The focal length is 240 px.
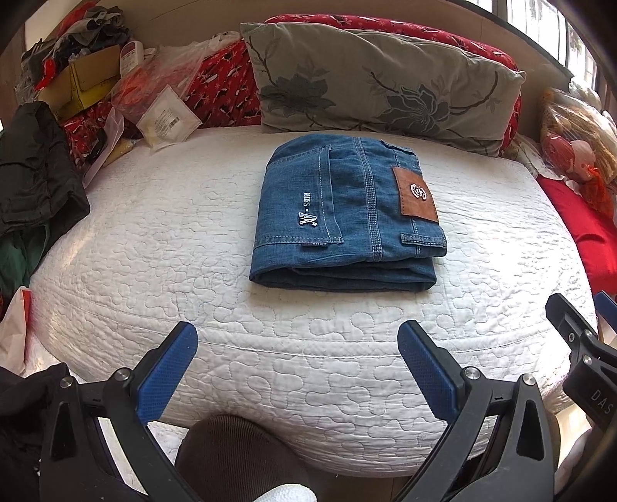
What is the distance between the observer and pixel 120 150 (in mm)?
500

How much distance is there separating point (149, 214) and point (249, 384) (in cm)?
29.6

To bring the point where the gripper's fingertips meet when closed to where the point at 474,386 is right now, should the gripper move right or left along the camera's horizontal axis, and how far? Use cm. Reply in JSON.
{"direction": "right", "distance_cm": 6.0}

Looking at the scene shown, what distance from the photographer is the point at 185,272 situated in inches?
9.92

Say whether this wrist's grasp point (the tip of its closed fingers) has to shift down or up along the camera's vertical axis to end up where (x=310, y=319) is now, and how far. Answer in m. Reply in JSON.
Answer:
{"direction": "down", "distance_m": 0.028}

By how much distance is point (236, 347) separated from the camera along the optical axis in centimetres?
20.9

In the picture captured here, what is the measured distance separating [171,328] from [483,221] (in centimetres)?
45.1

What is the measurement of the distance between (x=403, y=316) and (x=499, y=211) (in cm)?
29.6

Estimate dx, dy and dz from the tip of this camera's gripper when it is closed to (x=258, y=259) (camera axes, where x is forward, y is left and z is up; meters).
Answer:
(0.093, 0.037, 0.028)

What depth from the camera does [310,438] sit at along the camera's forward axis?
18.0 cm

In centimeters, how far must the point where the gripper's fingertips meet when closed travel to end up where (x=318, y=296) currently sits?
10.4

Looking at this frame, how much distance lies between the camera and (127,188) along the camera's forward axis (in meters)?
0.39

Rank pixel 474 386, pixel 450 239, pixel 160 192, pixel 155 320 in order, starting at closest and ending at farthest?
pixel 474 386, pixel 155 320, pixel 450 239, pixel 160 192

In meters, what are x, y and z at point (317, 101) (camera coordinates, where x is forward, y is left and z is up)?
(0.434, -0.042, 0.325)

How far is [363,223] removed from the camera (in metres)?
0.23

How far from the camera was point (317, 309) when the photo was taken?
0.23 metres

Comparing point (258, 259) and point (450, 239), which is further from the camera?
point (450, 239)

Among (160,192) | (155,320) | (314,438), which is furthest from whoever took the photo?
(160,192)

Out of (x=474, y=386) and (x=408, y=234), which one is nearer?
(x=474, y=386)

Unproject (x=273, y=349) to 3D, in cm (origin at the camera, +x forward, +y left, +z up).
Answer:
(20.7, 2.2, -8.9)

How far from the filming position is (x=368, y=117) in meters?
0.45

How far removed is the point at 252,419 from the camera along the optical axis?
0.629ft

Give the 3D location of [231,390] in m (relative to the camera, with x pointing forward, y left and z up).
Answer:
(0.196, 0.064, -0.134)

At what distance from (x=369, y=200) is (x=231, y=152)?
12.16 inches

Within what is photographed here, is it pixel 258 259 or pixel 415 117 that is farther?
pixel 415 117

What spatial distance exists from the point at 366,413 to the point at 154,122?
0.77 m

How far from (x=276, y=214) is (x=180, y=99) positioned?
0.54 m
